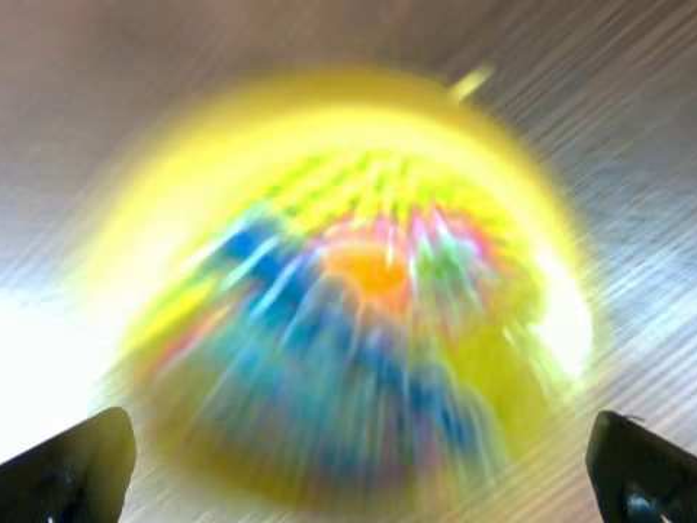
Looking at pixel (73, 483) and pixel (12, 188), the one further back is pixel (12, 188).
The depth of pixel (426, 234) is 140 millimetres.
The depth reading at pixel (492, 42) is 126 millimetres.
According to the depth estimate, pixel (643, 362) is 154 millimetres from the camera.
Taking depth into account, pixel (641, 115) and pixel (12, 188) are 180 millimetres apart.
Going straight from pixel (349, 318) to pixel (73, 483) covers 84 millimetres.
